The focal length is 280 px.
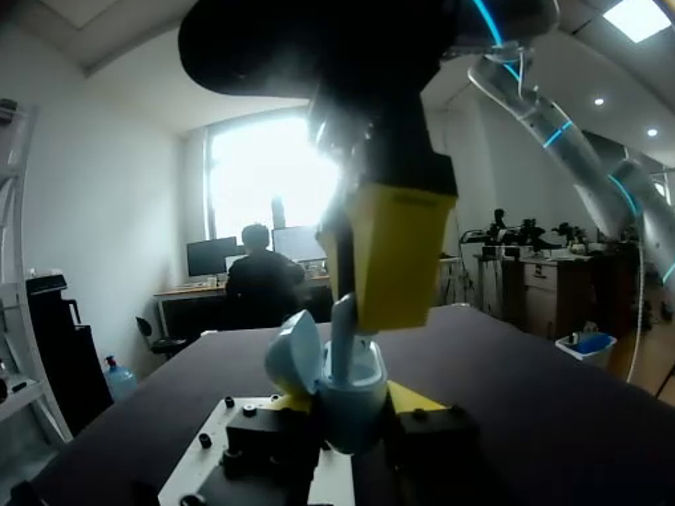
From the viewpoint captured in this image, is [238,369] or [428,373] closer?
[428,373]

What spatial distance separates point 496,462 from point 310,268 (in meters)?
2.27

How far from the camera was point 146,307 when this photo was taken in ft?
6.39

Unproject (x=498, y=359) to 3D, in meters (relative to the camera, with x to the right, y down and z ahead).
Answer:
(0.229, 0.147, 0.327)

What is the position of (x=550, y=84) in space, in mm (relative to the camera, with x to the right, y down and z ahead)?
(2062, -1767, 1786)

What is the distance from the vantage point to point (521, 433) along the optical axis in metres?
0.17

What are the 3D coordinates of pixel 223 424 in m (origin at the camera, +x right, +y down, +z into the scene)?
(-0.126, 0.180, 0.241)

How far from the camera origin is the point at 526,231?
1.62 metres

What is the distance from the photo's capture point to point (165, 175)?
7.772 feet

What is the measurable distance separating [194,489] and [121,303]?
2.17m

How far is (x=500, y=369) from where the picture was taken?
0.968 ft

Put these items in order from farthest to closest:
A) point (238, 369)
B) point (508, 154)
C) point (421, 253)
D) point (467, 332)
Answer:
point (508, 154), point (467, 332), point (238, 369), point (421, 253)

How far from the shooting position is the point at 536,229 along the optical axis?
1614mm

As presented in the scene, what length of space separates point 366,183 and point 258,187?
284.5 cm

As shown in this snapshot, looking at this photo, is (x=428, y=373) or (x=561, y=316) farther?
(x=561, y=316)

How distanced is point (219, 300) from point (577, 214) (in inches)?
142.77

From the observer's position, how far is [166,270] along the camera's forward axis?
2316mm

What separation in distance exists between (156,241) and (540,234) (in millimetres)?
3174

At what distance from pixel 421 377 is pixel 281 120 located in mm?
2915

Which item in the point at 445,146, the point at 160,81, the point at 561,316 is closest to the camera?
the point at 561,316

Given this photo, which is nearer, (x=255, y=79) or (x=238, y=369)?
(x=255, y=79)

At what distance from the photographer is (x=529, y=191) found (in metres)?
2.29

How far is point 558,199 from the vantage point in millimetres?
2223
